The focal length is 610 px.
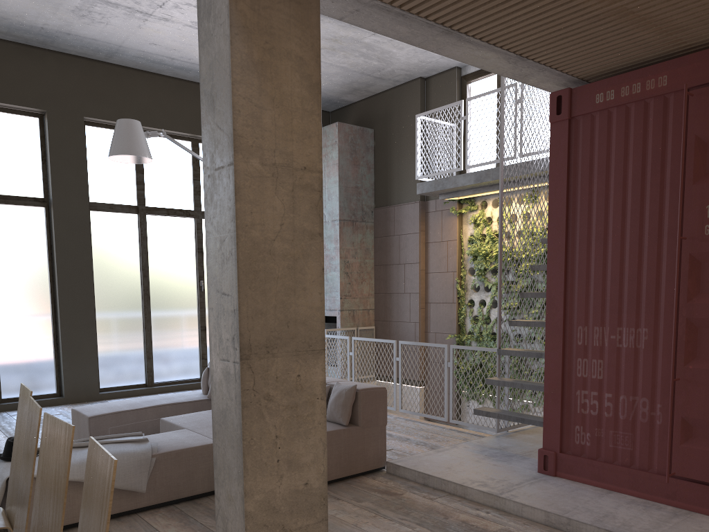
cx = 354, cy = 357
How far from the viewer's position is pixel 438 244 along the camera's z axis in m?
10.0

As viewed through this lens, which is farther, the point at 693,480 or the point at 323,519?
the point at 693,480

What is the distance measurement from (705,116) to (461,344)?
20.1ft

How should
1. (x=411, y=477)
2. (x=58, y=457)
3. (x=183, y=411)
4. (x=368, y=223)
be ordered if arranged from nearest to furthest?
1. (x=58, y=457)
2. (x=411, y=477)
3. (x=183, y=411)
4. (x=368, y=223)

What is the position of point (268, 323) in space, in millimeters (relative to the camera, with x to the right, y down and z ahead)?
(-435, -175, 3086)

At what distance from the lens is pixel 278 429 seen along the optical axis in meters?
3.17

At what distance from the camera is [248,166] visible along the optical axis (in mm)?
2944

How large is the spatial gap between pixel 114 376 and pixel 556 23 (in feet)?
27.1

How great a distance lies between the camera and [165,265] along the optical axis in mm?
10175

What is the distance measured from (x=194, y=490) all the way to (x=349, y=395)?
151 cm

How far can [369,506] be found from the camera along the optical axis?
468 centimetres

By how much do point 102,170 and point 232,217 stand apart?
7.62 m

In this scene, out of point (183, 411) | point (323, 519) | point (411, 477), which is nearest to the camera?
point (323, 519)

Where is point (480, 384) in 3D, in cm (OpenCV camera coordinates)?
(196, 41, 946)

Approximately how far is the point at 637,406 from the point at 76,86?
8744 millimetres

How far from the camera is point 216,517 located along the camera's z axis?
3.34 m

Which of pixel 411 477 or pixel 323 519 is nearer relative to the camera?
pixel 323 519

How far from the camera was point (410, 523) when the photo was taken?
4343 millimetres

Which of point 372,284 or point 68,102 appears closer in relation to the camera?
point 68,102

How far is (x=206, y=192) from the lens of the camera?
314 cm

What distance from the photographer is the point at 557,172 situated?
483cm

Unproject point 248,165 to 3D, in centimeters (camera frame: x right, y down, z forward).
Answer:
(-52, -93, 294)

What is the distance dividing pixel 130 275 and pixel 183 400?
3.87 meters
